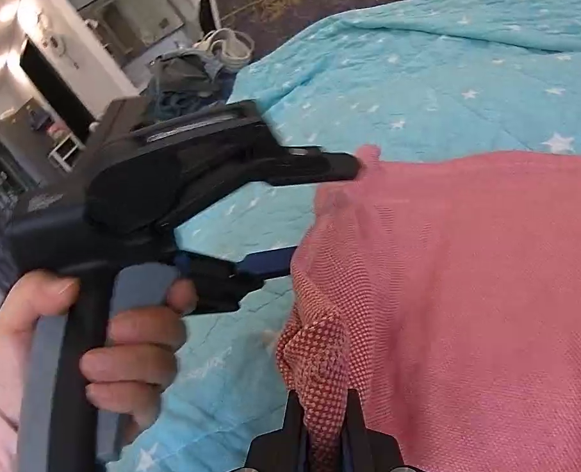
Query: How far away from the viewer does the pink knit garment @ x=579, y=337 sit? Roughly is fine.
Result: ~13 cm
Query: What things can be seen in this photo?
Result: A hand holding a black gripper, a pink knit fabric item, a light blue star-print cloth, and some blurry items in the background.
Query: Guess how far the light blue star quilt @ x=451, y=68 is from the lens. Roughly is fine.
Result: ~47 cm
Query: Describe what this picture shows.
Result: A hand-held black gripper is at a bunched-up edge of a pink knit fabric item lying on a light blue cloth with a pale star print.
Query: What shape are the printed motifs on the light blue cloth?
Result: They are shaped like stars.
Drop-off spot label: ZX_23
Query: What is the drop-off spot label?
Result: ZX_23
